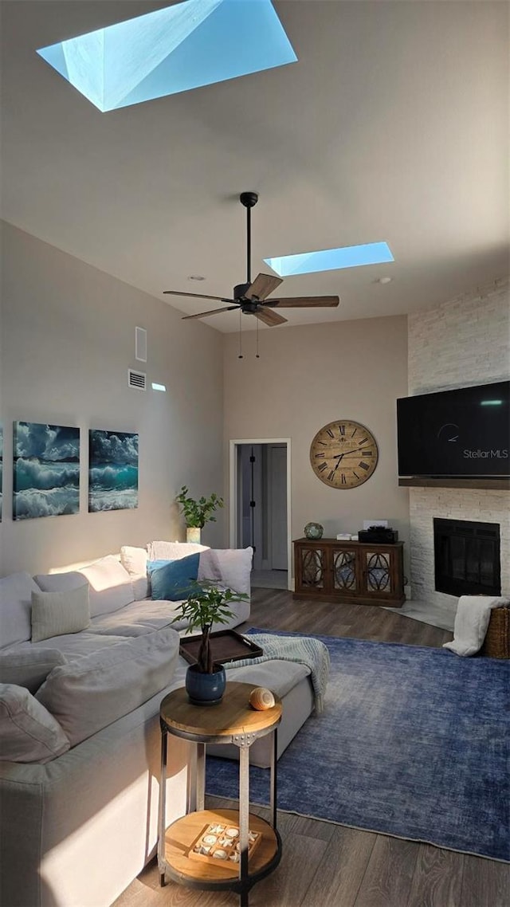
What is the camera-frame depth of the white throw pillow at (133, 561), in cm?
521.1
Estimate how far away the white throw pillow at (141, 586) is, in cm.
510.5
